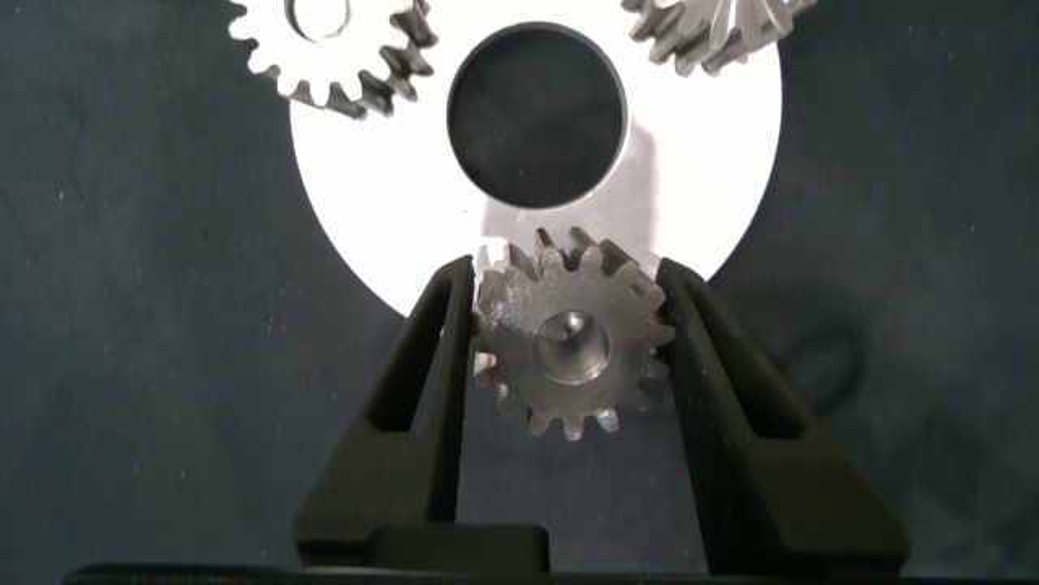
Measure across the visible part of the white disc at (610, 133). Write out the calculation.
Real size ≈ 14.0 cm
Edges: (301, 172), (779, 113)
Size in pixels = √((779 - 301)² + (172 - 113)²) = 482 px
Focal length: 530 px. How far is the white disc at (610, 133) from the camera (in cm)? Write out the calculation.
Distance from the camera = focal length × real size / size in pixels = 530 × 14.0 / 482 = 15.4 cm
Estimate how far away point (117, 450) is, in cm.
17.4
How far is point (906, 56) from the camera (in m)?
0.15
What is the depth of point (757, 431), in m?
0.09
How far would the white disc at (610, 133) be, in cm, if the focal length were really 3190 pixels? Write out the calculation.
Distance from the camera = focal length × real size / size in pixels = 3190 × 14.0 / 482 = 92.7 cm
